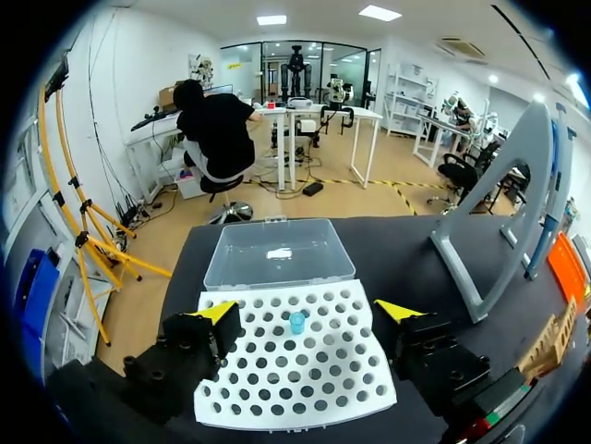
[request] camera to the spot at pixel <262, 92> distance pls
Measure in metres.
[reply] 4.24
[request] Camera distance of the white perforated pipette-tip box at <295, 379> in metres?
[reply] 0.10
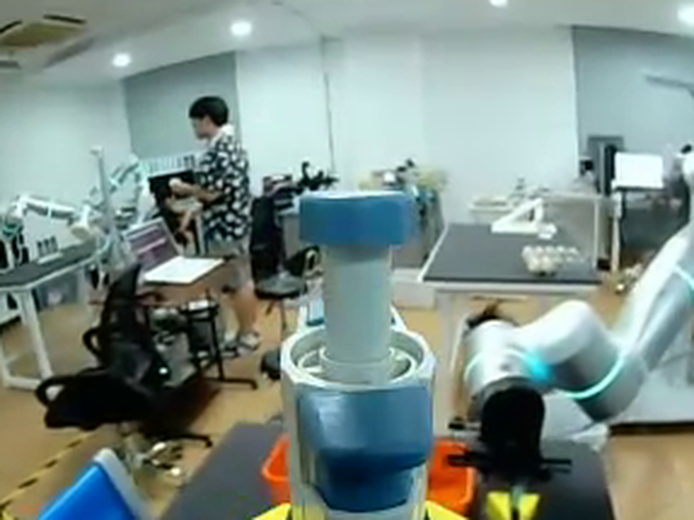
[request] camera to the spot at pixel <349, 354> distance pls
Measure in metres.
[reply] 0.08
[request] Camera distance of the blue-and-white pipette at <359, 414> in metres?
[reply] 0.07
